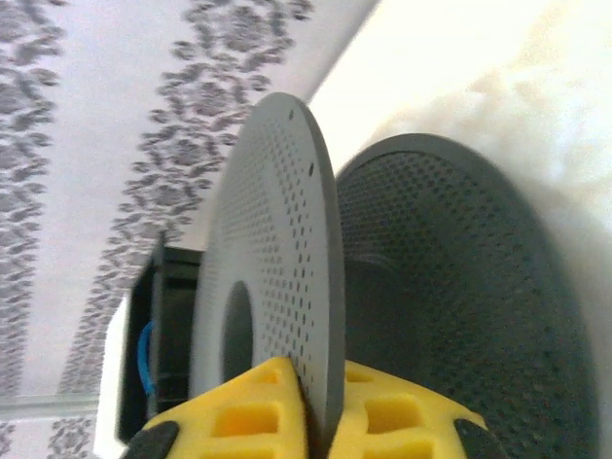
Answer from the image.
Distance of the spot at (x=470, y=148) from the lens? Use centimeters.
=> 17.0 cm.
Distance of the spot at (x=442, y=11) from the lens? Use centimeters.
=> 19.9 cm.
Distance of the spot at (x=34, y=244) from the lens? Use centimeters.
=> 39.5 cm.
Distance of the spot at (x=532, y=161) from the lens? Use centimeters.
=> 14.6 cm.
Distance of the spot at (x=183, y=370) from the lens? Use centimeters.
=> 26.4 cm.
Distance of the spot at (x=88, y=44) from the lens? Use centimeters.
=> 24.5 cm.
